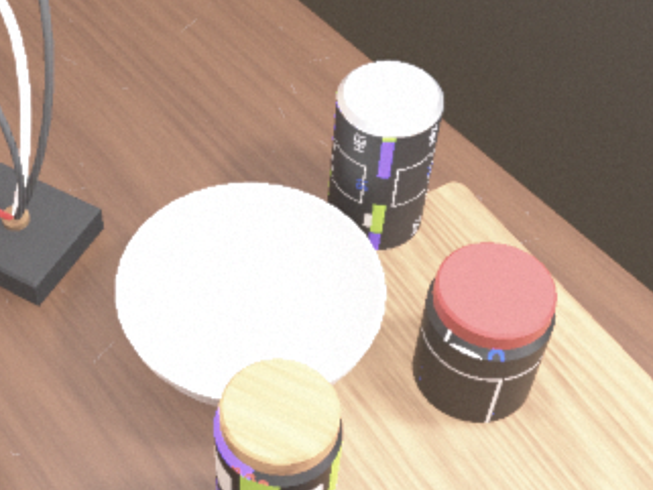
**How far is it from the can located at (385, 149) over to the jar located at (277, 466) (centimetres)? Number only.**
24.1

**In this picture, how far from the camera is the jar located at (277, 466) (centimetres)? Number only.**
54.7

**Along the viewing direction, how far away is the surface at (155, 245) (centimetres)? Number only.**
74.0

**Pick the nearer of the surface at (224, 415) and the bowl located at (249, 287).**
surface at (224, 415)

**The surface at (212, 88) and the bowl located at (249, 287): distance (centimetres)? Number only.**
19.8

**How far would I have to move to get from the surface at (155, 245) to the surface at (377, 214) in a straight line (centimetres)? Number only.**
14.7

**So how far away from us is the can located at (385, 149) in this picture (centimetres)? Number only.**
71.4

